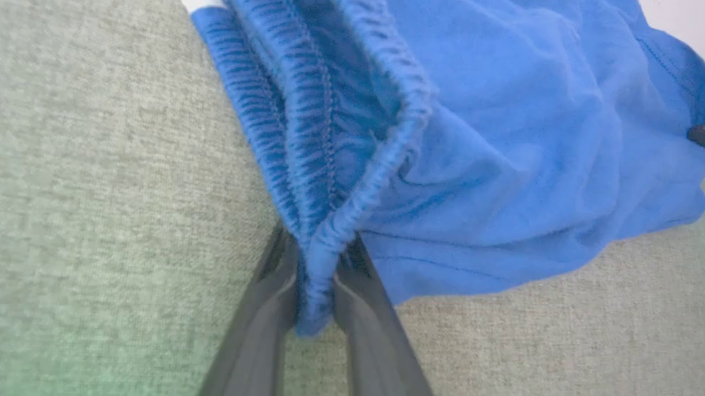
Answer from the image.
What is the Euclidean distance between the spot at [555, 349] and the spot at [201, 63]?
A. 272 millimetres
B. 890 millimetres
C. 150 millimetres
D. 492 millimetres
C
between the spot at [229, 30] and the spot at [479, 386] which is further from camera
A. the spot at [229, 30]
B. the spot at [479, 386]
B
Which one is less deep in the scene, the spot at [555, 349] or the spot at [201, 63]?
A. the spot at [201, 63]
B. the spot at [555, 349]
A
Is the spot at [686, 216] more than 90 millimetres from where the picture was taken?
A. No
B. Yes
B
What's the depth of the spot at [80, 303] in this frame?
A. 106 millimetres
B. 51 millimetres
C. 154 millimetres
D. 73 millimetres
D
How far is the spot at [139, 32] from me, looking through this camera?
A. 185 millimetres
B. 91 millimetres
B
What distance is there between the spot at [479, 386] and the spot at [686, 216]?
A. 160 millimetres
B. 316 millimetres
A
